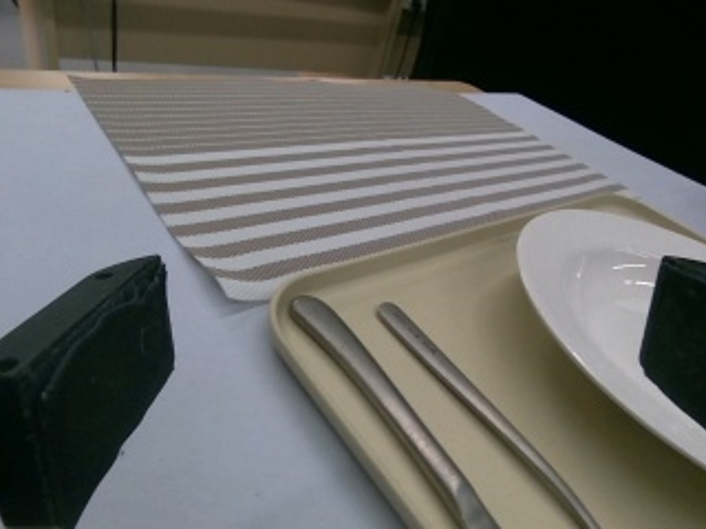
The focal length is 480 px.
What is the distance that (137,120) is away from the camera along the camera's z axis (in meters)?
0.35

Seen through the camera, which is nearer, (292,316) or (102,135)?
(292,316)

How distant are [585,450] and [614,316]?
0.380ft

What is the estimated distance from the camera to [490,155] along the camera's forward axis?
1.551 ft

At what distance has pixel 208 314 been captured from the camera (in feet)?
0.70

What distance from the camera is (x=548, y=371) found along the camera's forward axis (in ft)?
0.76

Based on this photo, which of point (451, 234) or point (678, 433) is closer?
point (678, 433)

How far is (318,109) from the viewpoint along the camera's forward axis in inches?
18.14

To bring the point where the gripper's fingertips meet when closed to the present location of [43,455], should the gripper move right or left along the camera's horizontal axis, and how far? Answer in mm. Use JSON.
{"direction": "left", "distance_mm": 48}

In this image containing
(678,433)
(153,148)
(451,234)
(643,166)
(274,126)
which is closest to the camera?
(678,433)

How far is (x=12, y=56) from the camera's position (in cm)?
215.2

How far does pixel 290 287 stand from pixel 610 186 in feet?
1.31

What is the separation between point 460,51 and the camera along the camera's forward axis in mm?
1502

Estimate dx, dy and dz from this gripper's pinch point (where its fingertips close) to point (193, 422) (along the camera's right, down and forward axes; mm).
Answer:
(-67, 49, 56)

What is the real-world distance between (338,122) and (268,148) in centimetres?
10.5

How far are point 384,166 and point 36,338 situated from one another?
0.34 m

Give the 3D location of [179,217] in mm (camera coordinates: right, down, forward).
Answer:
(-96, -26, 265)

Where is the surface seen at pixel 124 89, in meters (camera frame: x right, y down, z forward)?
(-0.187, -0.144, 0.392)

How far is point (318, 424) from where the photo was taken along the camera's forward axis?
181mm

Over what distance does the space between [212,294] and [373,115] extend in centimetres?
31.9

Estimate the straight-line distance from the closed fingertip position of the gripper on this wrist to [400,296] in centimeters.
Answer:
13.9

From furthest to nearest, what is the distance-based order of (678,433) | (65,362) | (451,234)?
1. (451,234)
2. (678,433)
3. (65,362)

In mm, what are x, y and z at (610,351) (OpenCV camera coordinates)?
(138, 47, 255)

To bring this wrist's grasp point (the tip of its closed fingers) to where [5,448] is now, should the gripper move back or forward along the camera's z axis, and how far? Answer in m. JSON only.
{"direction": "back", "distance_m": 0.057}

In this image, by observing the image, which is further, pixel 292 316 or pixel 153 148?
pixel 153 148

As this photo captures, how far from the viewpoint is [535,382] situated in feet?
0.73

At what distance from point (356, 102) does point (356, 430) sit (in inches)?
16.04
